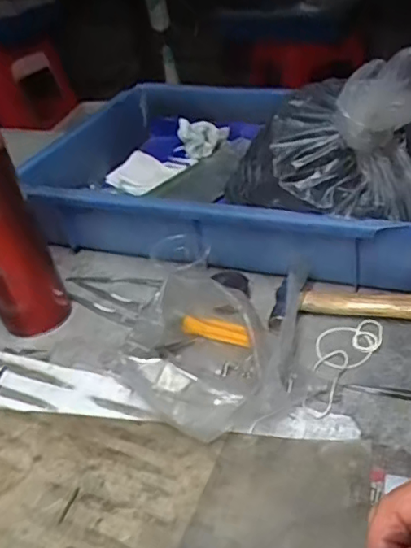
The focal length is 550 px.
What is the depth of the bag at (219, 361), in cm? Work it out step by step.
Edge pixels: (118, 356), (294, 356)
Real span ≈ 13.4 cm
Span in pixels = 294 - 118 = 176 px
Depth = focal length · real span / span in pixels = 550 · 13.4 / 176 = 41.9 cm
